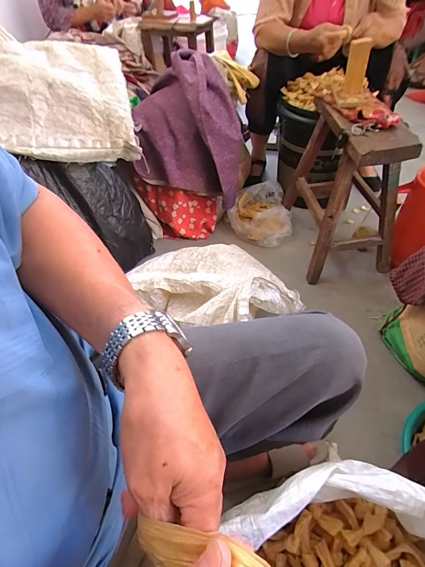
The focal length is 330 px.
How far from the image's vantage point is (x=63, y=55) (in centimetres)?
81.8

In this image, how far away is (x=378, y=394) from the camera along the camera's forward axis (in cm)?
79.1

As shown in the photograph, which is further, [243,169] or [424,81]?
[424,81]

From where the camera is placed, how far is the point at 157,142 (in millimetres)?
1049

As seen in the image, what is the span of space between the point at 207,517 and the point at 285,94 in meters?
1.263

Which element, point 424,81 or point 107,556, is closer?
point 107,556

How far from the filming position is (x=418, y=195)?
0.929 meters

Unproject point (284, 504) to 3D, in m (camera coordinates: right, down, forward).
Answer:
(0.076, 0.232, 0.345)

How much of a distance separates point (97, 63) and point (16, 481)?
938 millimetres

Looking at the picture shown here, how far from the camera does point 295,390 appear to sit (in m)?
0.374

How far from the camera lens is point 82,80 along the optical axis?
798 mm

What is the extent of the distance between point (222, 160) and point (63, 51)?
50.1 centimetres

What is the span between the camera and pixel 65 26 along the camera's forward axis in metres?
1.756

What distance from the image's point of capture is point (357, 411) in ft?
2.592

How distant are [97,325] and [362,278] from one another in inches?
38.85

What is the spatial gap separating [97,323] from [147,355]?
2.24 inches

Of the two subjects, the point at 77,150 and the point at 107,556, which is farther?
the point at 77,150

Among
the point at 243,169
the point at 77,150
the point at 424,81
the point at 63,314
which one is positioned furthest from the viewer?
the point at 424,81

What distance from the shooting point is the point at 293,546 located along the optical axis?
1.377 ft

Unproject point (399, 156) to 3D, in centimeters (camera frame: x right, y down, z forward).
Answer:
(42.7, -28.9, 74.7)

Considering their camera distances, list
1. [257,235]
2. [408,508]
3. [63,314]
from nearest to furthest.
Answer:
[63,314], [408,508], [257,235]

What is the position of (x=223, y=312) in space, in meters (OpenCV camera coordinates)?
(0.020, 0.052, 0.596)

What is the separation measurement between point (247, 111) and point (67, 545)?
1.383 metres
